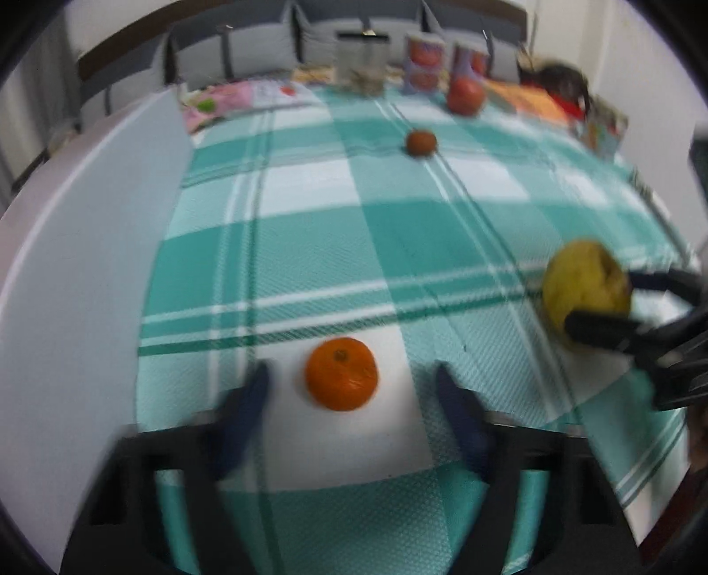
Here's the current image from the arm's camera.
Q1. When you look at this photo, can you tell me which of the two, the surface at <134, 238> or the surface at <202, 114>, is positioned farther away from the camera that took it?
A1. The surface at <202, 114>

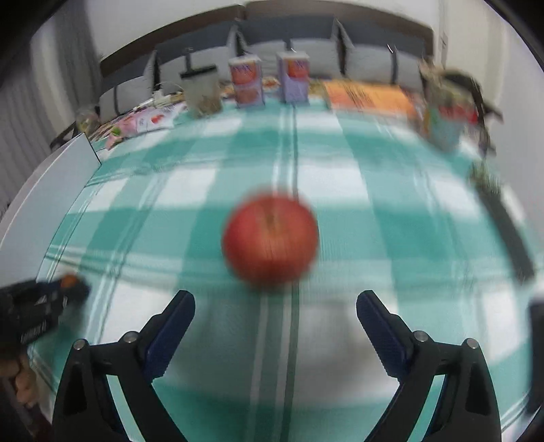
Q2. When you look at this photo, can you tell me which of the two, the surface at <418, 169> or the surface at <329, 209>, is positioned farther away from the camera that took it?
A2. The surface at <418, 169>

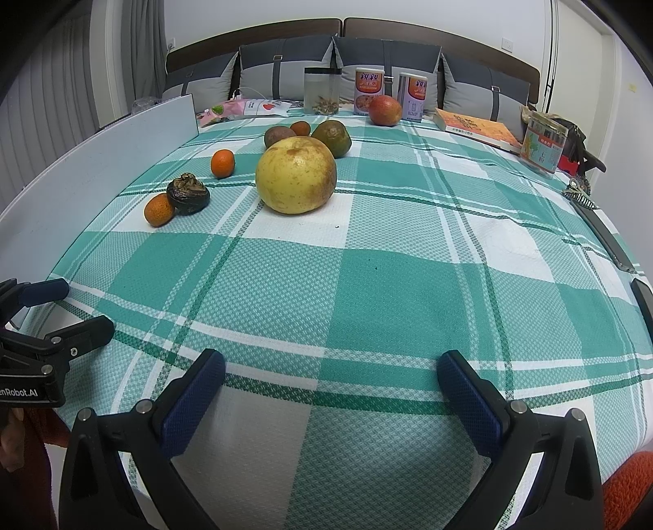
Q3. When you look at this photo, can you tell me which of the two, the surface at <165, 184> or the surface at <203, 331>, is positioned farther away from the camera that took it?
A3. The surface at <165, 184>

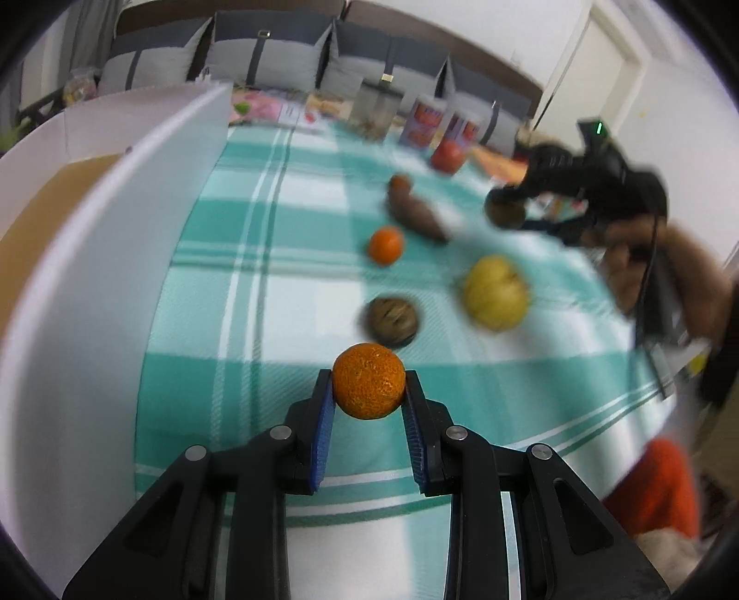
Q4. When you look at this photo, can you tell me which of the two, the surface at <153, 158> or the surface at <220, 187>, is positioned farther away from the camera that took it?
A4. The surface at <220, 187>

